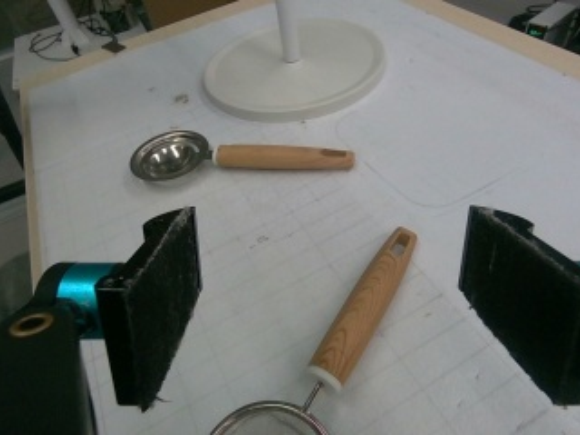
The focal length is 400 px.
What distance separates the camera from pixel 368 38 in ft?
1.507

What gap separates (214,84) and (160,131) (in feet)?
0.275

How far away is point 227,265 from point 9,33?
2.834 metres

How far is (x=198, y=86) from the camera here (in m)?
0.466

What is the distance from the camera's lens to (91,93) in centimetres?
49.5

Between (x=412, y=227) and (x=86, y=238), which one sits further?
(x=86, y=238)

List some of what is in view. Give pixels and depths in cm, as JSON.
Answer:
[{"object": "spoon", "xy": [178, 154], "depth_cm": 37.0}]

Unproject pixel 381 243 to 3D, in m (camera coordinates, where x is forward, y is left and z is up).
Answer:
(0.282, -0.065, -0.019)

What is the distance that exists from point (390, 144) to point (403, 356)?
192 mm

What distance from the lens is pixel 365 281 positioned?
0.241 m

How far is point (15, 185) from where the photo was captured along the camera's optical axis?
141.5 cm

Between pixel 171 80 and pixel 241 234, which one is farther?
pixel 171 80

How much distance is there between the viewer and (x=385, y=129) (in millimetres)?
366

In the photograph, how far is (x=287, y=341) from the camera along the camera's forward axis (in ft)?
0.801

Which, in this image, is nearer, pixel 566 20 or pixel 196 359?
pixel 196 359

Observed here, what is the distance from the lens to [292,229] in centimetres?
30.2

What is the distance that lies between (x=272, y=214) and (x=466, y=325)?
158 mm

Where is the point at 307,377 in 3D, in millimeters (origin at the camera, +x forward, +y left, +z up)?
(228, -10, -93)
